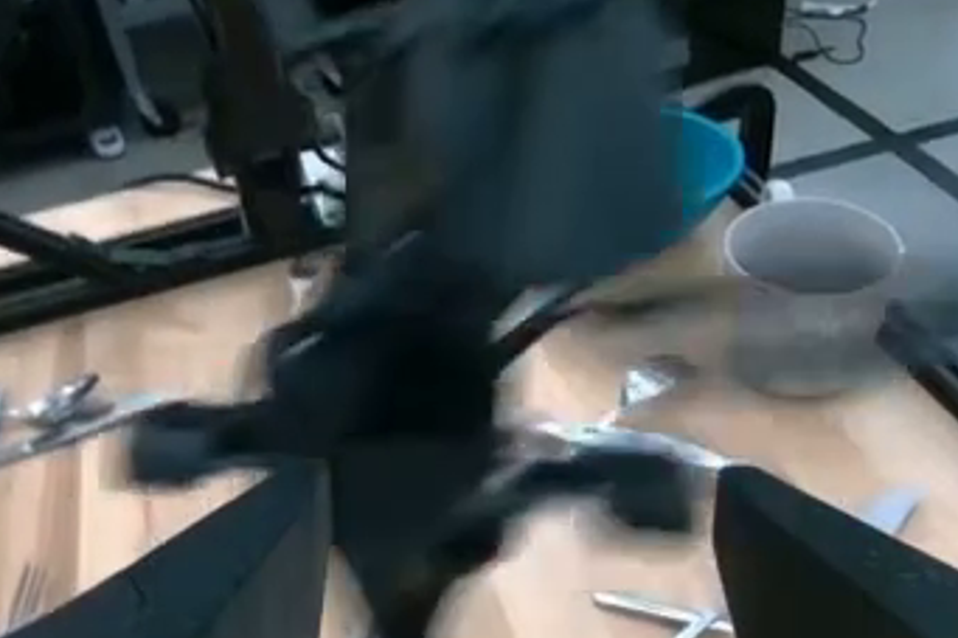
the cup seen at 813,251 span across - 8.6 centimeters.
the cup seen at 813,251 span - 13.1 centimeters.
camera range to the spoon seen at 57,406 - 65.7 centimeters.
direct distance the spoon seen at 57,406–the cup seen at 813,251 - 53.3 centimeters.
